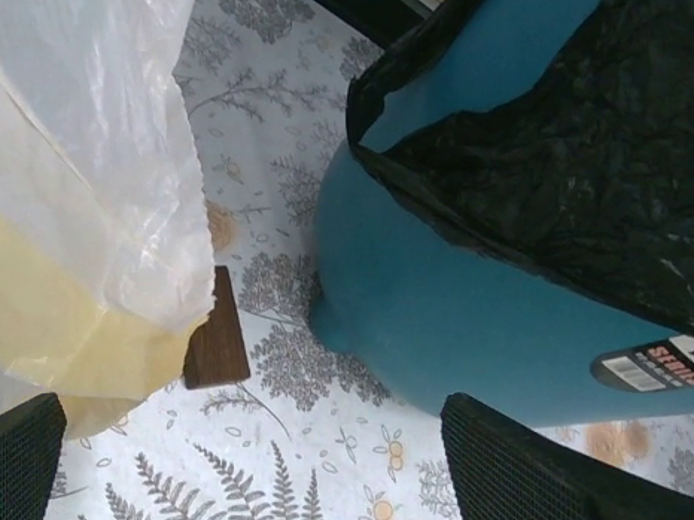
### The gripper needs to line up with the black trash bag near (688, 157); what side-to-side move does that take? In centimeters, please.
It's 11.5 cm right.

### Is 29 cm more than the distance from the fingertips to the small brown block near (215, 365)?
yes

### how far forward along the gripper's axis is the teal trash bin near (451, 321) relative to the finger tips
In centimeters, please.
Something like 9.4 cm.

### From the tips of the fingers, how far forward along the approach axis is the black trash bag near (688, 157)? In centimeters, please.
6.0 cm from the fingertips.

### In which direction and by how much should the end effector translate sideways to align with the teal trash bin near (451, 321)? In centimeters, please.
Probably 8.2 cm right.

